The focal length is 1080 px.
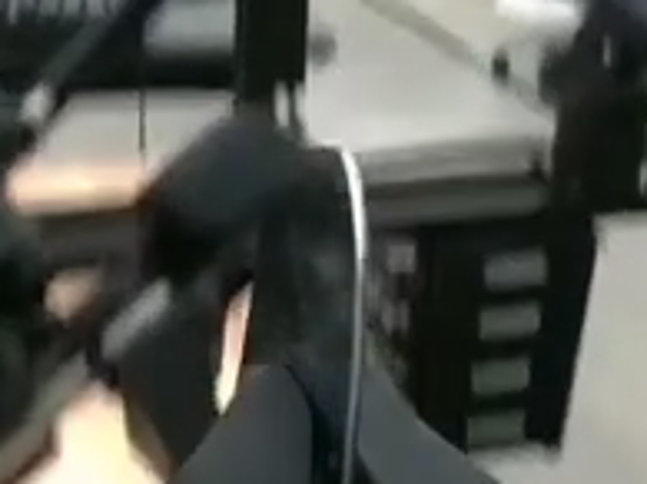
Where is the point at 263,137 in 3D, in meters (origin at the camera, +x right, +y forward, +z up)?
(-0.014, 0.244, 0.024)

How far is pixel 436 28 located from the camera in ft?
13.745

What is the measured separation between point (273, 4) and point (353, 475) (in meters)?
0.549

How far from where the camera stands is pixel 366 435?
90 mm

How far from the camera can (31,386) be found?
0.222 meters

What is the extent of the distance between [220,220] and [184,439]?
0.048 m

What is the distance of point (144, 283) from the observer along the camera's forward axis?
0.784ft

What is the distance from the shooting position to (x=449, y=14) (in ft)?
14.003

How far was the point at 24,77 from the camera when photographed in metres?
0.858

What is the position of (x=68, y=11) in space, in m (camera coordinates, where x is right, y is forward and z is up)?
(-0.210, 0.858, 0.188)

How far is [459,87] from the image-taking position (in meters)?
3.622

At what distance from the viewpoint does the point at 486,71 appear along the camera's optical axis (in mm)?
3782

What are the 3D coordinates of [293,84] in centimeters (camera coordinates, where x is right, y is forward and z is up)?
(-2.0, 63.4, 9.3)

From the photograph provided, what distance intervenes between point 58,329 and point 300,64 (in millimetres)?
422

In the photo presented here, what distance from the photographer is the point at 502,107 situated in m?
3.468

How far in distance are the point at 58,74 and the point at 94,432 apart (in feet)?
0.719
